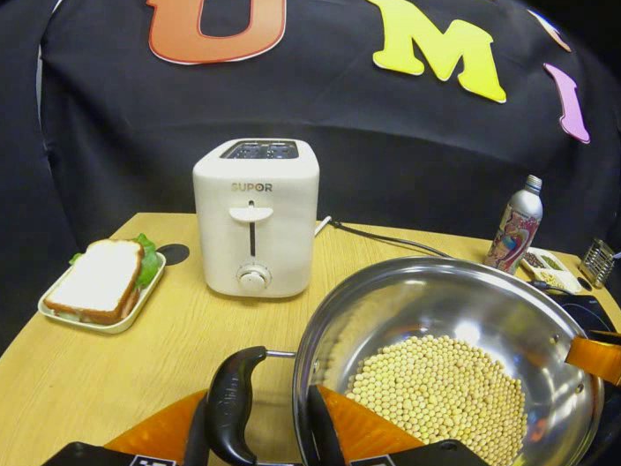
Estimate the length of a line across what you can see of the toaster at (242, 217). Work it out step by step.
Physical size: about 11.1 cm
Endpoints: (197, 217), (316, 217)
Size in the image = 316 - 197 = 119 px
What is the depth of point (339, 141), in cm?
48.9
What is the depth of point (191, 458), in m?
0.077
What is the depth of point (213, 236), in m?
0.264
